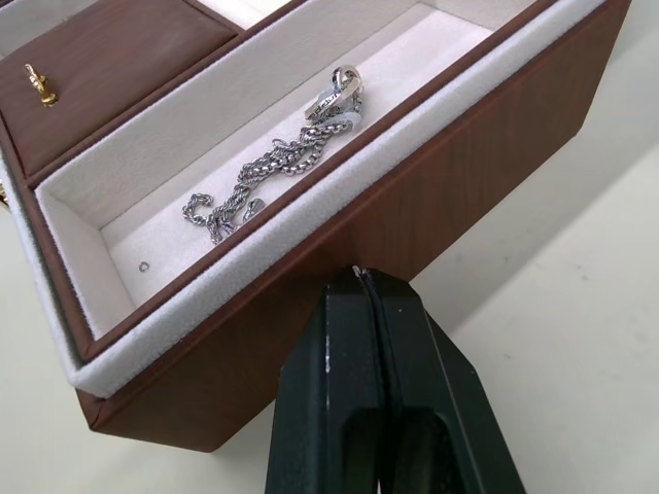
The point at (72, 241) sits 4.5 in from the camera.
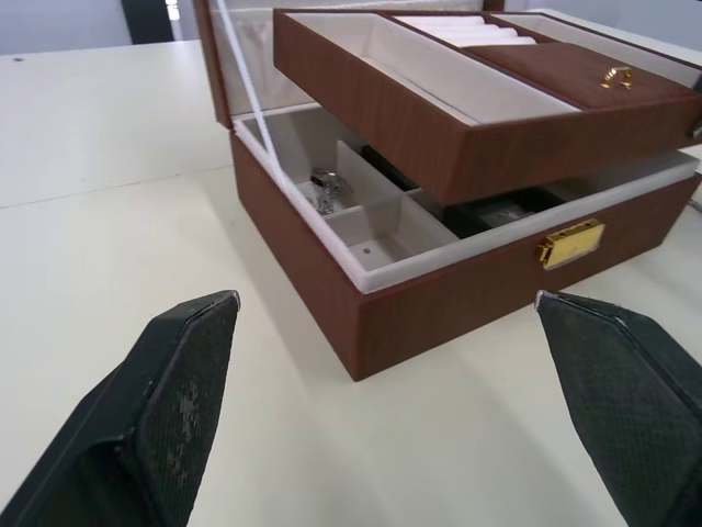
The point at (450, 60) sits 8.2 in from the camera.
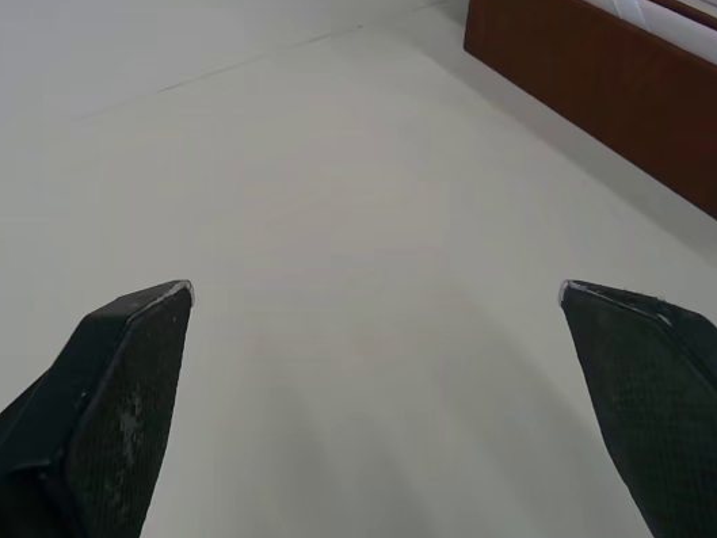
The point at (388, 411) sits 6.2 in from the camera.
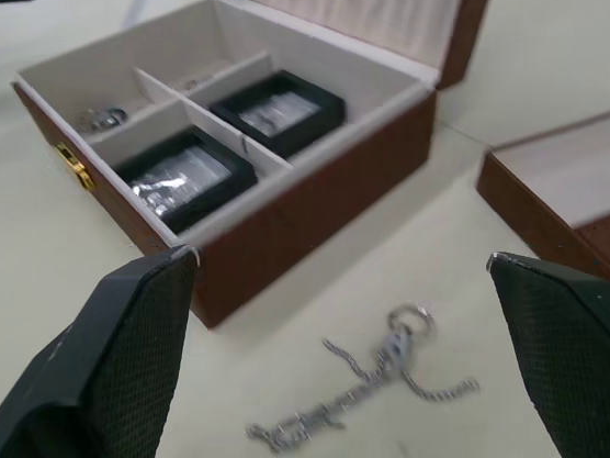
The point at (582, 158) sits 10.3 in from the camera.
